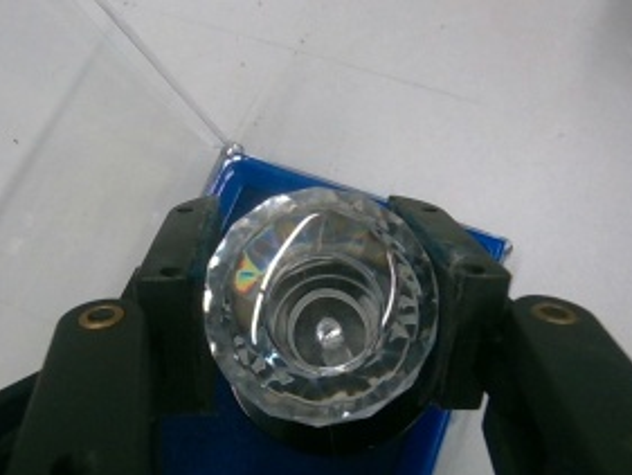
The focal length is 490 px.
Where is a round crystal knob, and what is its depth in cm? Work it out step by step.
Location: (320, 300)
Edges: (297, 191), (343, 418)
Span in the image = √((343 - 297)² + (418 - 191)²) = 232 px
True span ≈ 4.1 cm
Depth = focal length · true span / span in the image = 490 · 4.1 / 232 = 8.7 cm
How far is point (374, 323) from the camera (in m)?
0.085
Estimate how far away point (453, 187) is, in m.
0.153
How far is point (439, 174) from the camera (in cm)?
15.5
